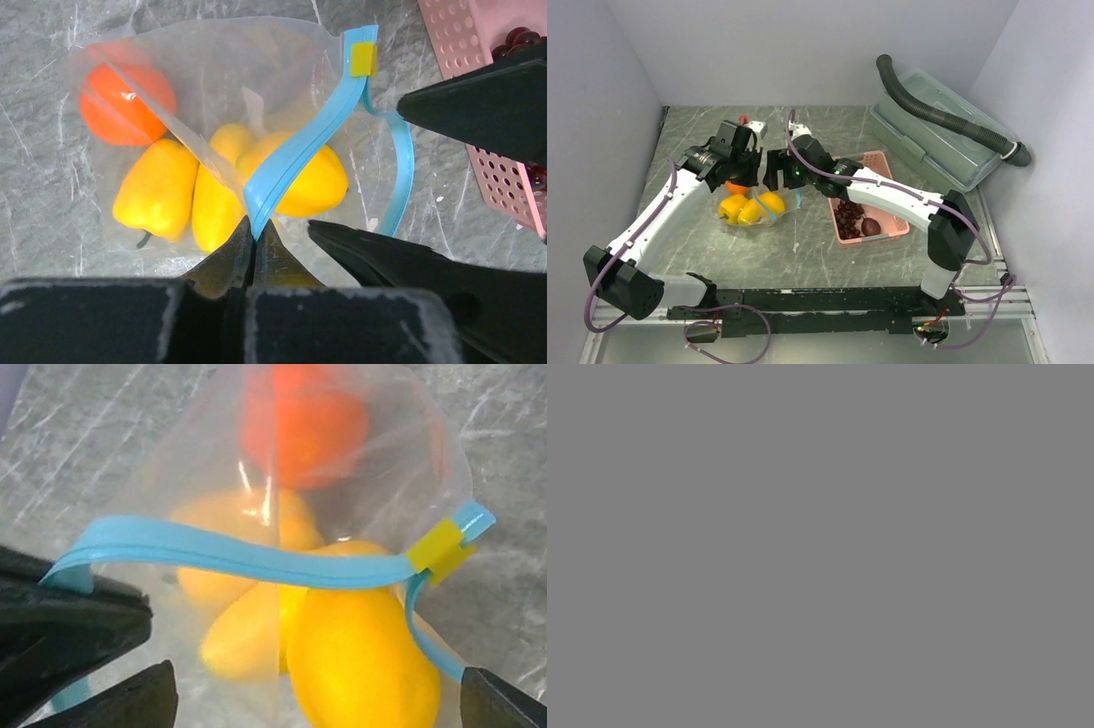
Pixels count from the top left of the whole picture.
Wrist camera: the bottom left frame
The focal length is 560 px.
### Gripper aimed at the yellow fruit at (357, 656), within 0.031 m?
no

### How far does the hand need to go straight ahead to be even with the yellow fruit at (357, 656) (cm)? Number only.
4.9

